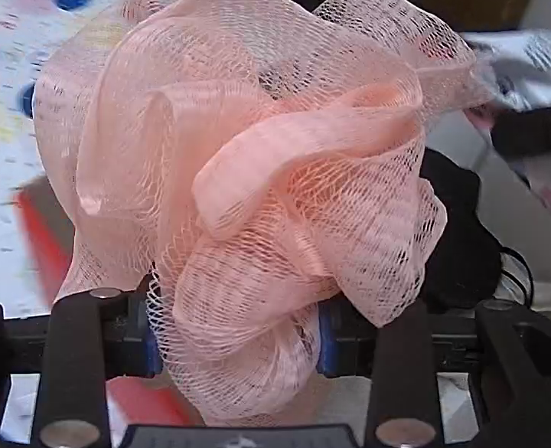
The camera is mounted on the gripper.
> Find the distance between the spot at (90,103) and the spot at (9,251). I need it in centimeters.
Estimated: 26.4 centimeters.
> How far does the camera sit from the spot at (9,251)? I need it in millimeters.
Roughly 326 millimeters from the viewpoint.
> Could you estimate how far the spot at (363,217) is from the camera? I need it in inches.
Its depth is about 3.4 inches.
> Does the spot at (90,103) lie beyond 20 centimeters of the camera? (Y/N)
N
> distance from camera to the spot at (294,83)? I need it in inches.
Somewhere near 3.7 inches.
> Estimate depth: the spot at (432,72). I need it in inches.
Its depth is about 4.3 inches.
